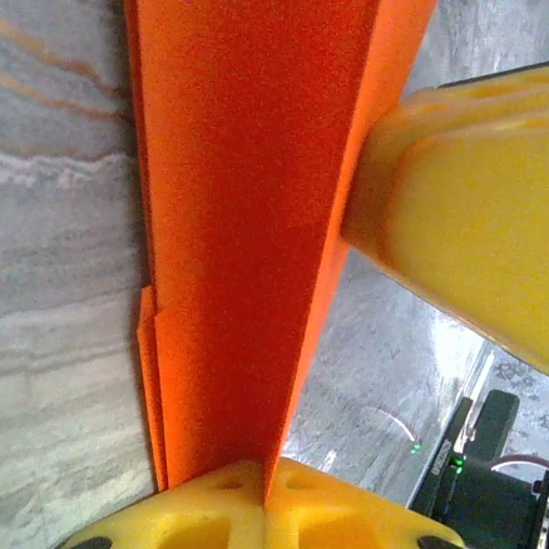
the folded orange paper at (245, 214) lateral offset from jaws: Left by 0.002 meters.
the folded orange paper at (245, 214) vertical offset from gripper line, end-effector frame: Up by 0.055 meters.
